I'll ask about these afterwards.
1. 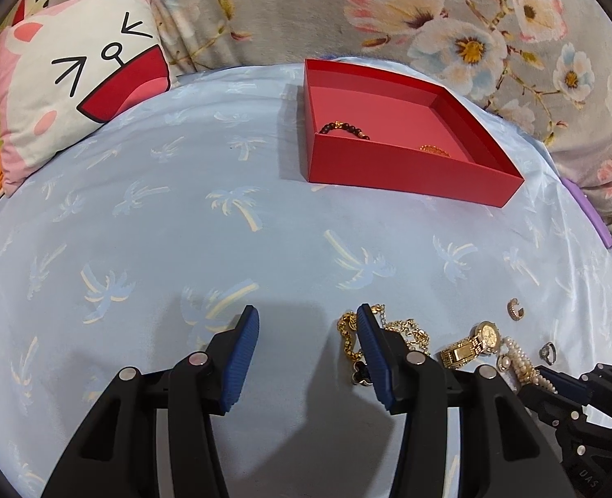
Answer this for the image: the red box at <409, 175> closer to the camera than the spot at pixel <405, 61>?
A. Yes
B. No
A. Yes
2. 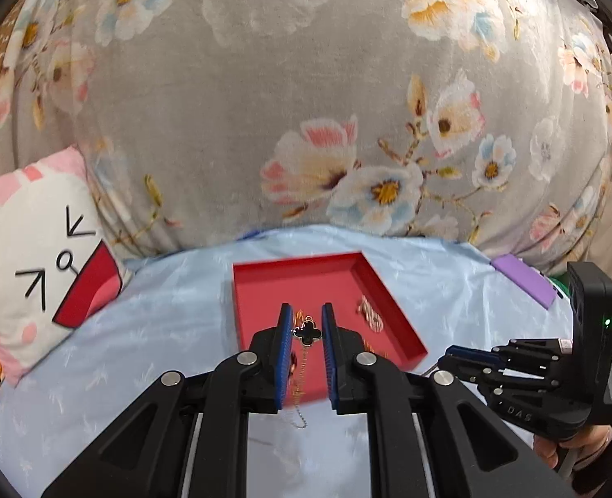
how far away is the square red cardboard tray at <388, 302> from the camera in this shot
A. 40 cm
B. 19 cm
A. 40 cm
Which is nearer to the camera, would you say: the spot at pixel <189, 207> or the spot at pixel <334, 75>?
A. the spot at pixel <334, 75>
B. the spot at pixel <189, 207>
A. the spot at pixel <334, 75>
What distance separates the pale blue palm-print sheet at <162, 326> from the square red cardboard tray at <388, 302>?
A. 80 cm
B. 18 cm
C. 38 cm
C. 38 cm
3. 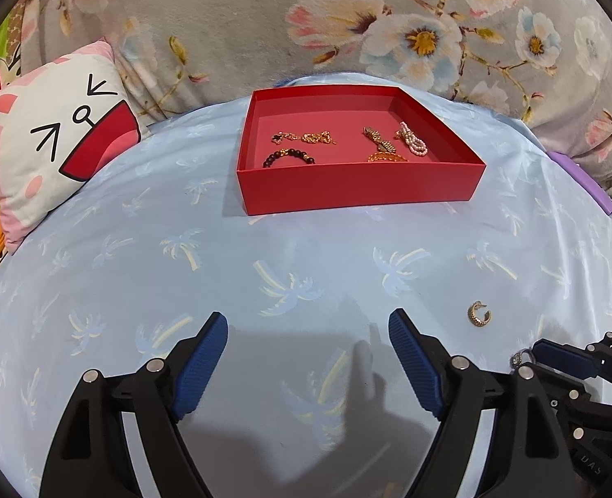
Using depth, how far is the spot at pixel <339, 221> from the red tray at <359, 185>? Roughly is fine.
4 cm
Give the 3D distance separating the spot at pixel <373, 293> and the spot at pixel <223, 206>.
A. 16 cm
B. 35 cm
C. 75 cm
A. 16 cm
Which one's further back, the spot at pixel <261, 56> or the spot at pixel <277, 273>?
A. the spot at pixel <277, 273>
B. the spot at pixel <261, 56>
B. the spot at pixel <261, 56>
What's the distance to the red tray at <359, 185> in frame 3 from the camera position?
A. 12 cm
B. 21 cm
B. 21 cm
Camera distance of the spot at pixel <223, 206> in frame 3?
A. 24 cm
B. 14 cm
A. 24 cm
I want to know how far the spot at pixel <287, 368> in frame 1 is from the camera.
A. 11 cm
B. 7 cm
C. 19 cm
A. 11 cm
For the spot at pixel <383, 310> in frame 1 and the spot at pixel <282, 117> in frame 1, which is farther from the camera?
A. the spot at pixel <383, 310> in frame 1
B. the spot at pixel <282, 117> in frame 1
B. the spot at pixel <282, 117> in frame 1
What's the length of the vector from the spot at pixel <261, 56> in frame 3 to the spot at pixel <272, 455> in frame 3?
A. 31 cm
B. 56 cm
B. 56 cm
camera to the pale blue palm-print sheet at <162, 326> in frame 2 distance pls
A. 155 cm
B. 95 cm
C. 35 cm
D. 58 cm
C. 35 cm
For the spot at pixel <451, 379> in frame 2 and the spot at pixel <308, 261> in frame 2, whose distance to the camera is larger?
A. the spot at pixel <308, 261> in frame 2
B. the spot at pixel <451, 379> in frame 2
A. the spot at pixel <308, 261> in frame 2
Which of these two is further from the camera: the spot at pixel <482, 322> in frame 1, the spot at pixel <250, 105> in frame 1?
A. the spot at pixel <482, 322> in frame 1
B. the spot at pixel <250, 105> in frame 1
B. the spot at pixel <250, 105> in frame 1
